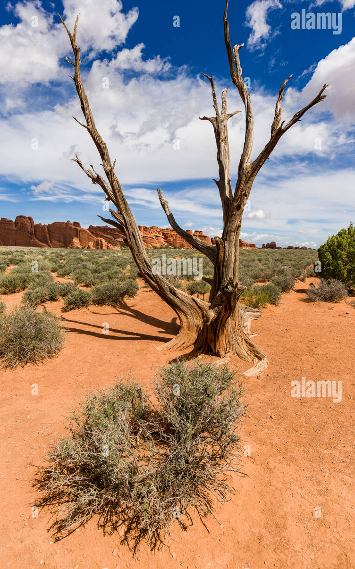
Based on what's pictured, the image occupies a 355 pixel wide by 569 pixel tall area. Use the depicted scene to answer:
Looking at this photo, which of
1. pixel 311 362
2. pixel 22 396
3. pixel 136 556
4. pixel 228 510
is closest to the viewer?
pixel 136 556

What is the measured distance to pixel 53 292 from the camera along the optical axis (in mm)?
9350

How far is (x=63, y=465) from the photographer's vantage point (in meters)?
2.55

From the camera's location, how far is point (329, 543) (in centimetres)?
202

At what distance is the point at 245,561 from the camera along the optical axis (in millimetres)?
1915

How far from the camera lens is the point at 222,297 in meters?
5.40

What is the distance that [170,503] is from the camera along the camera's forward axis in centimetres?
219

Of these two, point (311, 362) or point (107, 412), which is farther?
point (311, 362)

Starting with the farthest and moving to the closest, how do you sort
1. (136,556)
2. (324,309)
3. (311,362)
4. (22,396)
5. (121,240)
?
(324,309), (121,240), (311,362), (22,396), (136,556)

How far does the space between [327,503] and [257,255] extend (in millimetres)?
30507

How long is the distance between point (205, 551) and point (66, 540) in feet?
3.67

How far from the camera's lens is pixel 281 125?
5.00 m

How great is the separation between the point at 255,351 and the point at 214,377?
7.66 feet

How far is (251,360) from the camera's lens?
5.35 m

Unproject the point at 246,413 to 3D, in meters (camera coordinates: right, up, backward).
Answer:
(0.99, -1.85, -3.56)

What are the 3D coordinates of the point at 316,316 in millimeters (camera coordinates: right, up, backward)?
(4501, -1051, -8188)

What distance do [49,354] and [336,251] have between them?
39.5 ft

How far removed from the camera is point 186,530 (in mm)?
2112

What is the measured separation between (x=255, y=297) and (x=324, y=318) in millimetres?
2351

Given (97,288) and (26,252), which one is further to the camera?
(26,252)

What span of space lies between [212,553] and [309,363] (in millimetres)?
3908

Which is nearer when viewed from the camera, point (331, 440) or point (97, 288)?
point (331, 440)

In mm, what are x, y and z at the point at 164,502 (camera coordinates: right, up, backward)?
(-105, -1704, -1930)
